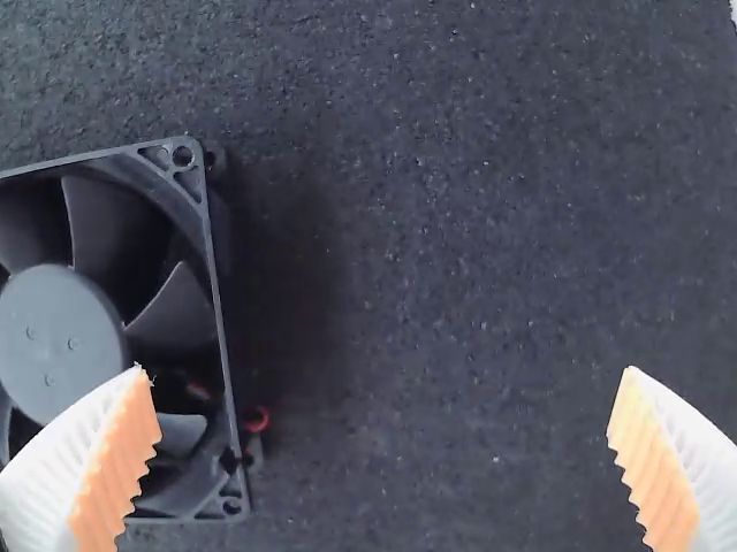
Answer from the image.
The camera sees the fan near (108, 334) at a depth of 0.136 m.
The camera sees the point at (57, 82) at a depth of 0.153 m.
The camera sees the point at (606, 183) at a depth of 0.168 m.
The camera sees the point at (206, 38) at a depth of 0.155 m.
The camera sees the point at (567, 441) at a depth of 0.181 m.
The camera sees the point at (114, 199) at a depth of 0.137 m.
